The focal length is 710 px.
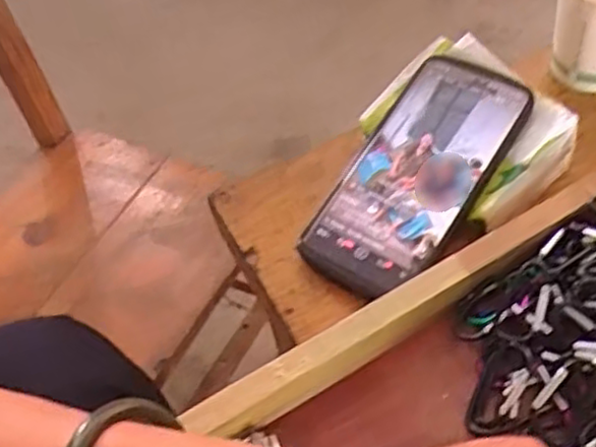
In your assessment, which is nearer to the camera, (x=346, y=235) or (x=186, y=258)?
(x=346, y=235)

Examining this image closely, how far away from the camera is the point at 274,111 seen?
143.0cm

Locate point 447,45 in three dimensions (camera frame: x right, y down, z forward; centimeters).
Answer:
(10.3, -12.3, 48.4)

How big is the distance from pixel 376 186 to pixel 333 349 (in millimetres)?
124

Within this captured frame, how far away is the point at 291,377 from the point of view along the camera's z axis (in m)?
0.339

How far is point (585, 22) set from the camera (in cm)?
45.8

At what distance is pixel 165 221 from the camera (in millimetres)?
725

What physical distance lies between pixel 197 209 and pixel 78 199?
0.411ft

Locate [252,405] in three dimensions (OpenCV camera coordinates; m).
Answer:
(-0.021, 0.085, 0.335)

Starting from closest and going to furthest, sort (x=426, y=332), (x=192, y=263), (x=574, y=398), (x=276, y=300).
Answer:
(x=574, y=398) → (x=426, y=332) → (x=276, y=300) → (x=192, y=263)

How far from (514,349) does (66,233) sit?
19.80 inches

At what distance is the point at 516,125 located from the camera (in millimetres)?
433

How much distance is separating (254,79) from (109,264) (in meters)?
0.823

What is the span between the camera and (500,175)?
1.389 ft

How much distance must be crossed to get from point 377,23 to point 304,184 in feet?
3.783

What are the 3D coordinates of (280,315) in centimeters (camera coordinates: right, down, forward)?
(-1.0, 5.2, 40.5)

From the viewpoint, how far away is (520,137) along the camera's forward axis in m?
0.431

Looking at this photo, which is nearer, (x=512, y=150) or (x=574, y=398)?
(x=574, y=398)

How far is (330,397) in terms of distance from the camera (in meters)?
0.361

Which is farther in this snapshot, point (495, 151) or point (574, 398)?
point (495, 151)

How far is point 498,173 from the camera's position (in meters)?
0.424

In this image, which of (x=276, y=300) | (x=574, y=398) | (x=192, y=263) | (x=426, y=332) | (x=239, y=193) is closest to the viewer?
(x=574, y=398)
